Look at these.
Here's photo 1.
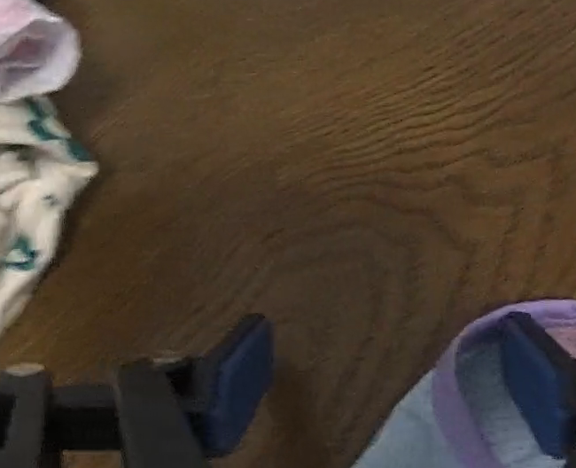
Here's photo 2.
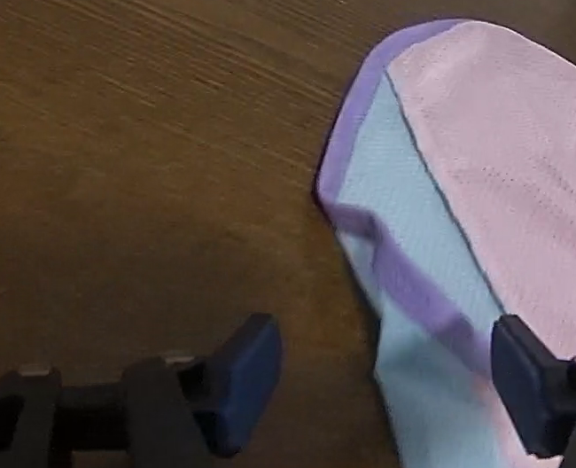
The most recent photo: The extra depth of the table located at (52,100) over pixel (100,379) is 4.3 cm.
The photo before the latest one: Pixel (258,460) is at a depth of 13.7 cm.
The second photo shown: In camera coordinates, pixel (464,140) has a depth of 25.9 cm.
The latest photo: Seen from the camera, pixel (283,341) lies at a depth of 18.8 cm.
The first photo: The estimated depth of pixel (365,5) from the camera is 20.4 cm.
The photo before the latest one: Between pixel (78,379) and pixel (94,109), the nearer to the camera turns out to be pixel (78,379).
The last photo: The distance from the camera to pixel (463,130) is 26.3 cm.
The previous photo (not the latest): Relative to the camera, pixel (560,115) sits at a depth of 16.4 cm.
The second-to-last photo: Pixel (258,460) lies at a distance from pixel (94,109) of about 12.5 cm.
